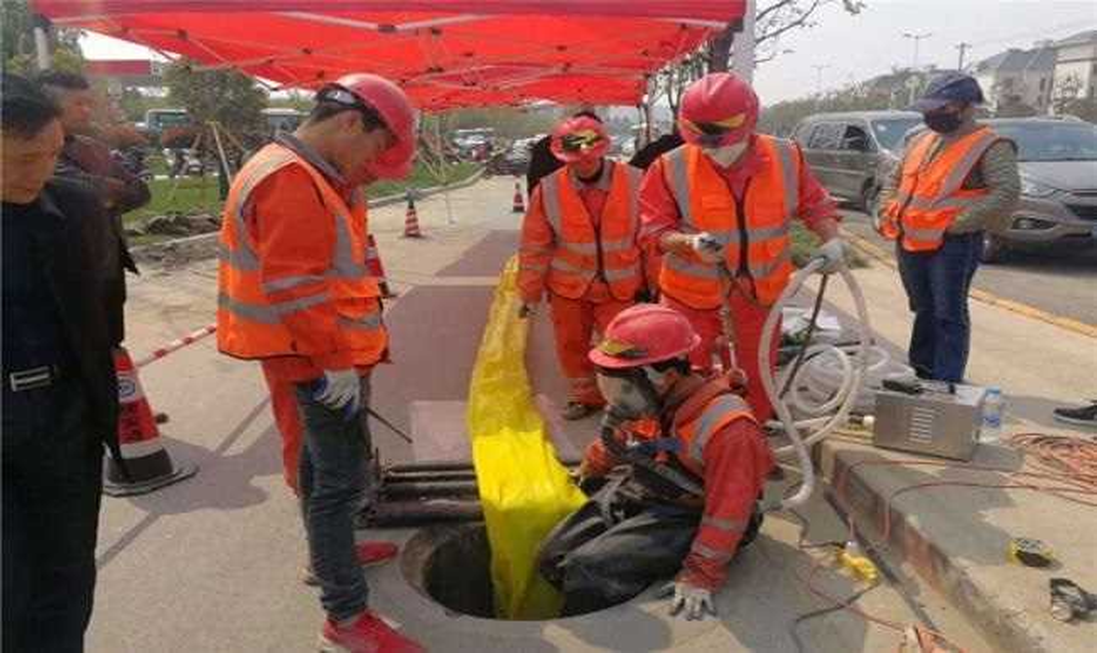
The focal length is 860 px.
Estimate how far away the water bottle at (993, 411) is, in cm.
413.3
